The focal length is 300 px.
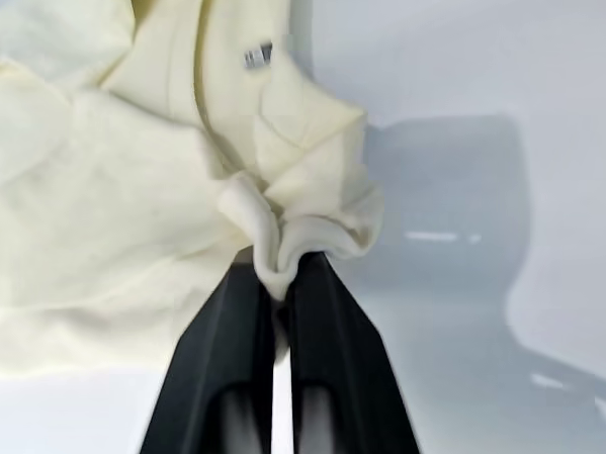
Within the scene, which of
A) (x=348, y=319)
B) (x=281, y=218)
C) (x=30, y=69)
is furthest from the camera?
(x=30, y=69)

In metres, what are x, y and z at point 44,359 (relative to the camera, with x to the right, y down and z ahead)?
(-0.125, 0.064, 0.145)

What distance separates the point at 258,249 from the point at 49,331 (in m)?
0.137

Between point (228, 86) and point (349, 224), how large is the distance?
8.8 cm

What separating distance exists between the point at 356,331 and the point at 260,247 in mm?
30

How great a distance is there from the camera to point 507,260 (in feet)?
0.327

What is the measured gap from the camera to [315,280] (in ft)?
0.217

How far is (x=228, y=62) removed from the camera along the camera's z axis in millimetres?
135

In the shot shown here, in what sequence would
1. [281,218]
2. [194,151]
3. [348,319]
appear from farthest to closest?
[194,151], [281,218], [348,319]

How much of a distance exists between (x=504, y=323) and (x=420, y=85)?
0.087m

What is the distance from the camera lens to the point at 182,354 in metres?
0.059

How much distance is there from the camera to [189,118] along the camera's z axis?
13.4 cm

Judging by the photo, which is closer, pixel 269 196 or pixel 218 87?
pixel 269 196

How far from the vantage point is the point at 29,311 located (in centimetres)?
14.9

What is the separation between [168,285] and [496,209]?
0.398ft

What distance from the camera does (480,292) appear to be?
100 millimetres

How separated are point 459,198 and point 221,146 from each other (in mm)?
93

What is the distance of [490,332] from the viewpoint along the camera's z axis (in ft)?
0.317

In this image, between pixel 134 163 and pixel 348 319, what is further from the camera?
pixel 134 163

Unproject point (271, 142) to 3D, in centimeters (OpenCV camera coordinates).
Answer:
(-1.1, -3.0, 11.1)

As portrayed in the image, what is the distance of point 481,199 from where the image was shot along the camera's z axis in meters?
0.104

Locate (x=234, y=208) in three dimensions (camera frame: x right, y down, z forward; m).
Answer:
(-0.021, -0.006, 0.095)
